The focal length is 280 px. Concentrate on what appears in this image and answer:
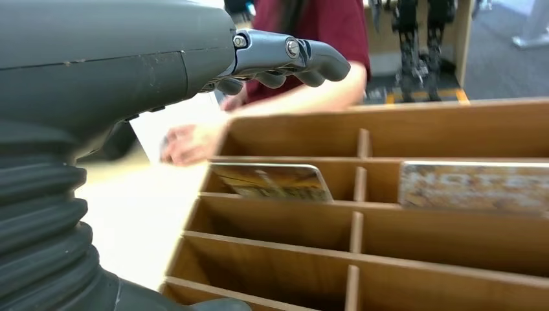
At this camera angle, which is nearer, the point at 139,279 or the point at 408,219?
the point at 408,219

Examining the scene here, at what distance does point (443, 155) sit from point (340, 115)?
0.066 m

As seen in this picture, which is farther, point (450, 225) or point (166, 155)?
point (166, 155)

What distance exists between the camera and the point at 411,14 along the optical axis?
1.773 meters

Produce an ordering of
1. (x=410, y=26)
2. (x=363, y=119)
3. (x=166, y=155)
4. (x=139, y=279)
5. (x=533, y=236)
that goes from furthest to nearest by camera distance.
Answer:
(x=410, y=26), (x=166, y=155), (x=139, y=279), (x=363, y=119), (x=533, y=236)

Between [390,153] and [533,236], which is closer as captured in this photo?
[533,236]

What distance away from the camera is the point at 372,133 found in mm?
173

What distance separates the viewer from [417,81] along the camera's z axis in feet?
6.688

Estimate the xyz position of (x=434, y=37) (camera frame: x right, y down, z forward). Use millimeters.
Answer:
(1036, -755, 1803)

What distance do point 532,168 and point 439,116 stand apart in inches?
2.67

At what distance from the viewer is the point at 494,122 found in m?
0.146

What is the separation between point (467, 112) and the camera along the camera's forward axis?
0.484ft

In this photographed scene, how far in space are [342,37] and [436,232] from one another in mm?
494

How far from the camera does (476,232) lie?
125mm

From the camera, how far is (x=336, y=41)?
54.7cm

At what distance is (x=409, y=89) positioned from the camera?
2.001m

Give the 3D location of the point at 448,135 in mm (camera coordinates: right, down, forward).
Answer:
(99, -10, 158)

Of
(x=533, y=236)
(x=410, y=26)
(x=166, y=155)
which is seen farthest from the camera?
(x=410, y=26)

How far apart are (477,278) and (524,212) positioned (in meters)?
0.035

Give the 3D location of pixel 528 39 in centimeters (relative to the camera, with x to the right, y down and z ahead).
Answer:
(233.2, -105.4, 254.9)

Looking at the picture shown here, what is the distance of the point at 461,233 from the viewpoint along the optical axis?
0.128 m

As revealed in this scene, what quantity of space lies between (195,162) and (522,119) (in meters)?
0.412

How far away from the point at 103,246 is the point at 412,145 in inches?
13.55
